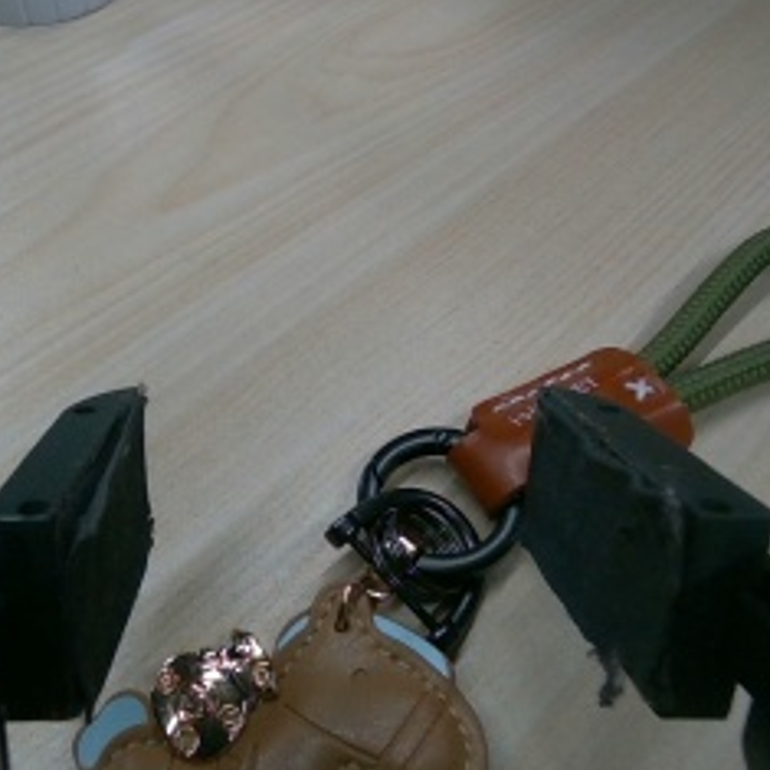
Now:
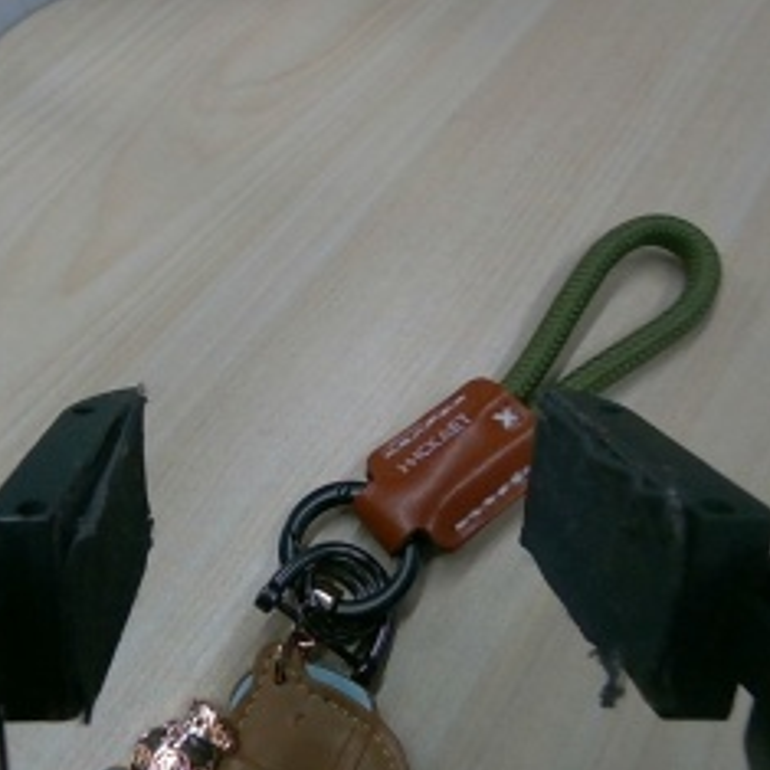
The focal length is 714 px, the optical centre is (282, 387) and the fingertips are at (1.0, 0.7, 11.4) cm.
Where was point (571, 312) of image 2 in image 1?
[713, 306]
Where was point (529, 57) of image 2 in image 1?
[680, 70]
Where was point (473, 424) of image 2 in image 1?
[601, 388]
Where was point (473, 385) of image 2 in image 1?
[602, 353]
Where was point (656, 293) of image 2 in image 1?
out of view
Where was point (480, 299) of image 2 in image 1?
[610, 280]
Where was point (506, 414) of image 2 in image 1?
[640, 384]
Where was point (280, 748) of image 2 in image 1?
[331, 702]
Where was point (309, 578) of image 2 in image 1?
[390, 522]
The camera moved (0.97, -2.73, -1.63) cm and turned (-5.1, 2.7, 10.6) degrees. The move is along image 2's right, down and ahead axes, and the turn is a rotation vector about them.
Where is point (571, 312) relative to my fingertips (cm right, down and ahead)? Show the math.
Match in image 1: (713, 306)
Lens distortion: small
Corrected for the turn = (713, 306) rotated by (5.1, -2.7, -10.6) degrees = (648, 169)
Parallax in y = 169 − 312 = -143 px
Pixels from centre = 169 − 387 = -218 px
Depth = (focal length × move down − pixels from centre × move ahead) / parallax = (714 × (-2.73) − (-218) × (-1.63)) / (-143) = (-1949.22 − 355.34) / (-143) = -2304.56 / (-143) = 16.1 cm
Right of the camera = (x − centre x) × depth / focal length = (571 − 282) × 16.1 / 714 = 6.5 cm
Down from the camera = (y − centre y) × depth / focal length = (312 − 387) × 16.1 / 714 = -1.7 cm
From the fingertips = (right, down, depth) − fingertips = (6.5, -1.7, 16.1) − (1.0, 0.7, 11.4) = (5.5, -2.4, 4.7) cm
Between the fingers? no
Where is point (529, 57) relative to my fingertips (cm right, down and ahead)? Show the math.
Match in image 1: (680, 70)
Lens distortion: small
Corrected for the turn = (680, 70) rotated by (5.1, -2.7, -10.6) degrees = (583, -69)
Parallax in y = -69 − 57 = -126 px
Pixels from centre = -69 − 387 = -456 px
Depth = (focal length × move down − pixels from centre × move ahead) / parallax = (714 × (-2.73) − (-456) × (-1.63)) / (-126) = (-1949.22 − 743.28) / (-126) = -2692.5 / (-126) = 21.4 cm
Right of the camera = (x − centre x) × depth / focal length = (529 − 282) × 21.4 / 714 = 7.4 cm
Down from the camera = (y − centre y) × depth / focal length = (57 − 387) × 21.4 / 714 = -9.9 cm
From the fingertips = (right, down, depth) − fingertips = (7.4, -9.9, 21.4) − (1.0, 0.7, 11.4) = (6.4, -10.6, 10.0) cm
Between the fingers? no
